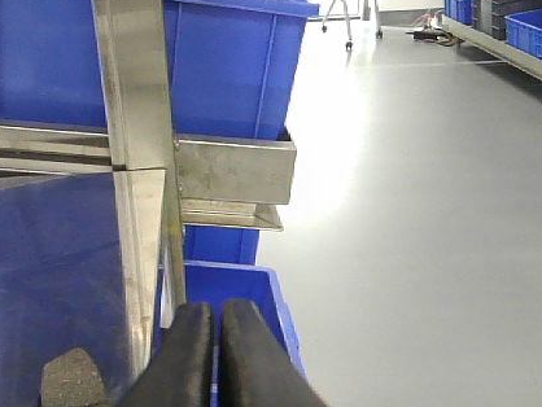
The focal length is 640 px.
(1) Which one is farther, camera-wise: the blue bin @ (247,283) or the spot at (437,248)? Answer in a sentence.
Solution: Depth comparison of the blue bin @ (247,283) and the spot at (437,248): the farther is the spot at (437,248).
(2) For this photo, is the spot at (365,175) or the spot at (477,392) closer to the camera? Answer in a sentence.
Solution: In this photo, of the spot at (365,175) and the spot at (477,392), the one closer to the camera is the spot at (477,392).
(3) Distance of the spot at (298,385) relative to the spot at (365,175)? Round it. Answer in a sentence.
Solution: A straight line from the spot at (365,175) to the spot at (298,385) would be 2.7 metres long.
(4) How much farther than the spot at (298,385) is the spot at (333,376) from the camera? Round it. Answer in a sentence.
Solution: How much farther the spot at (333,376) is than the spot at (298,385) from the camera: 1.6 metres.
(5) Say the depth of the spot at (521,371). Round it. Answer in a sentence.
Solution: The spot at (521,371) lies at roughly 1.7 metres from the camera.
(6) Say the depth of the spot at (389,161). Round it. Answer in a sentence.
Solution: The spot at (389,161) has a depth from the camera of 2.8 metres.
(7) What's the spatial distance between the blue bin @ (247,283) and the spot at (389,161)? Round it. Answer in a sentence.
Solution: distance from the blue bin @ (247,283) to the spot at (389,161) is roughly 1.8 metres
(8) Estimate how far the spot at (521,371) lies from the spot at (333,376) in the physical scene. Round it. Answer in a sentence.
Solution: The spot at (521,371) lies at a distance from the spot at (333,376) of about 0.5 metres.
